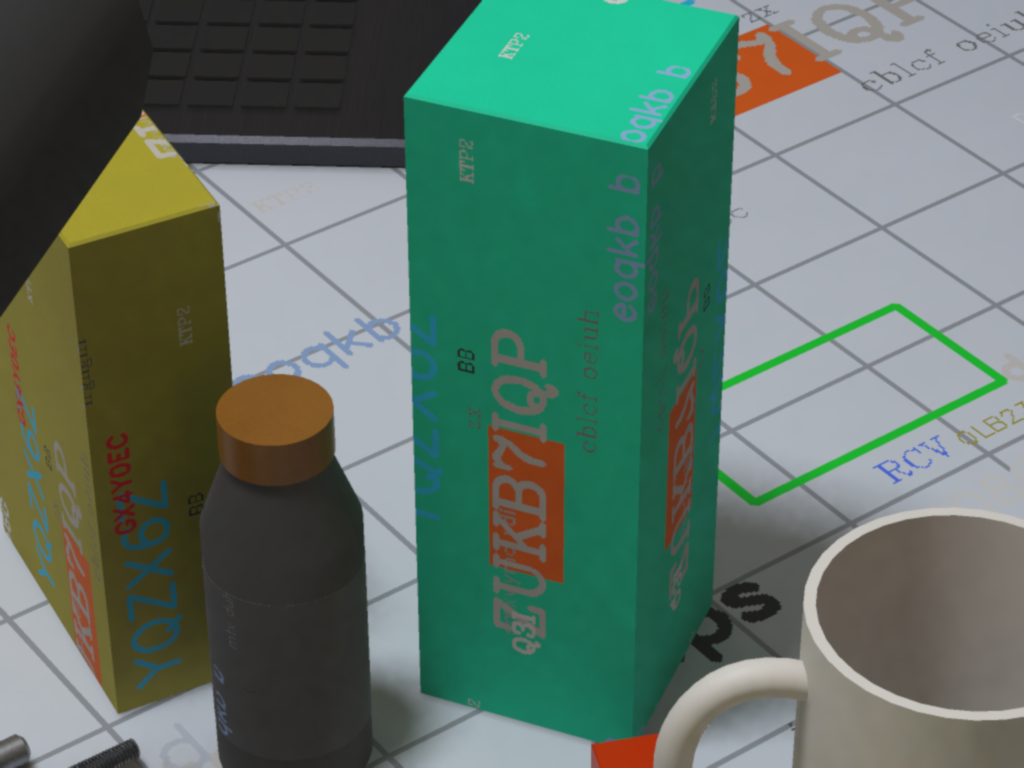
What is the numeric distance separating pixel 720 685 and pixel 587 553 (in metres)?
0.075

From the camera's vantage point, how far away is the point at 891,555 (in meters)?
0.806

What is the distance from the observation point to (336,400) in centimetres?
100.1

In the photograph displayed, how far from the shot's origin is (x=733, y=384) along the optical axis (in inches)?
39.64

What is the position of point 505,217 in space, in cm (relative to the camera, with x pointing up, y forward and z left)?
(4.1, 78.1, 0.2)

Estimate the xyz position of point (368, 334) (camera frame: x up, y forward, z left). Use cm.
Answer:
(1.6, 102.9, 4.7)

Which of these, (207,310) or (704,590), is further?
(704,590)

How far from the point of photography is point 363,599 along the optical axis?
2.744 ft

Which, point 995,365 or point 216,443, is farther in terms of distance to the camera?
point 995,365

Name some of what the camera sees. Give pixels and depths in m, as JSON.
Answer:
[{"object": "bottle", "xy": [285, 584], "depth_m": 0.812}]

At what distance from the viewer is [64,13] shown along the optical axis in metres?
0.628

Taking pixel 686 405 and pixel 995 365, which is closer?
pixel 686 405

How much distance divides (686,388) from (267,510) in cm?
11.8

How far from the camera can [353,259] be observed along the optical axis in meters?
1.063

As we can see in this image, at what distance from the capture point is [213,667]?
0.847m

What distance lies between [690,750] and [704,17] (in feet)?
0.605

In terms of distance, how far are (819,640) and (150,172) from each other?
210mm

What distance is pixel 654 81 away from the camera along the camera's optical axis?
2.545ft
